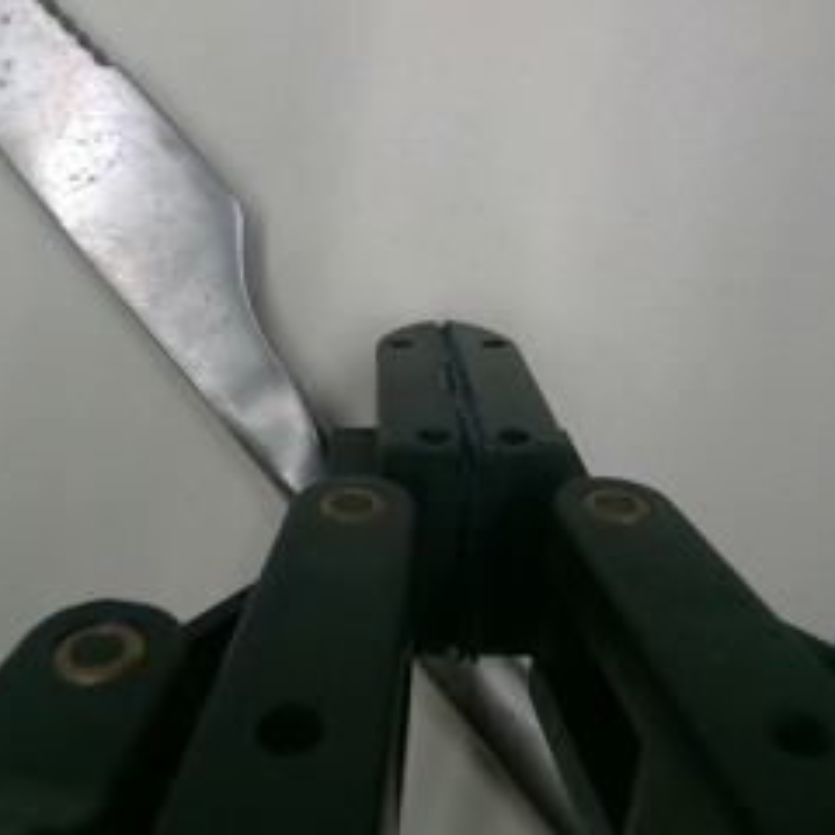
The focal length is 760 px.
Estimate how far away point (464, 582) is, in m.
0.081
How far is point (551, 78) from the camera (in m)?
0.107
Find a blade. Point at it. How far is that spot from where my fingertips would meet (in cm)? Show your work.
Where the fingertips would meet: at (454, 461), depth ≈ 11.2 cm
Blade: at (137, 200), depth ≈ 10.5 cm
Forward = object depth - fingertip depth = 10.5 - 11.2 = -0.7 cm
Right of the fingertips ≈ -4.5 cm
Down from the fingertips ≈ -3.7 cm
Straight-line distance = sqrt(forward^2 + right^2 + down^2) = sqrt((-0.7)^2 + (-4.5)^2 + (-3.7)^2) = 5.9 cm
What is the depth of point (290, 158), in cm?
10.6
